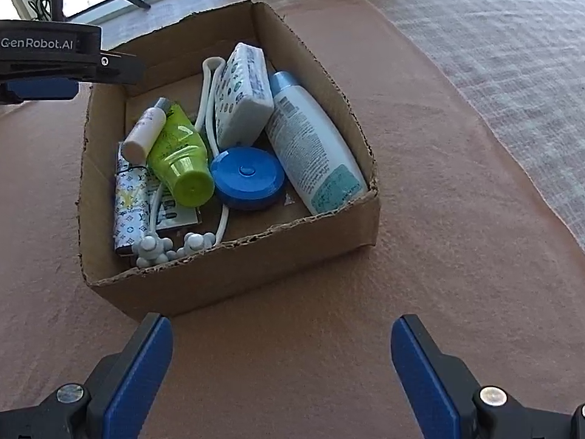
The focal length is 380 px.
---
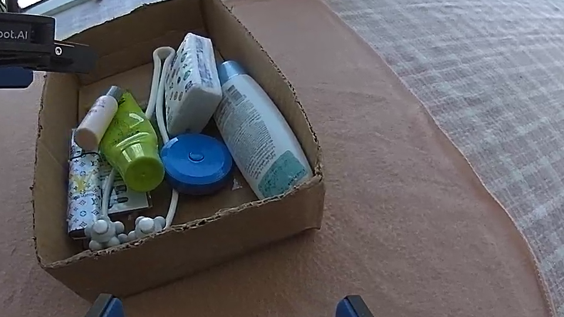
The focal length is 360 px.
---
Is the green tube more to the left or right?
Left.

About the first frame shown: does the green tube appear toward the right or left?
Left.

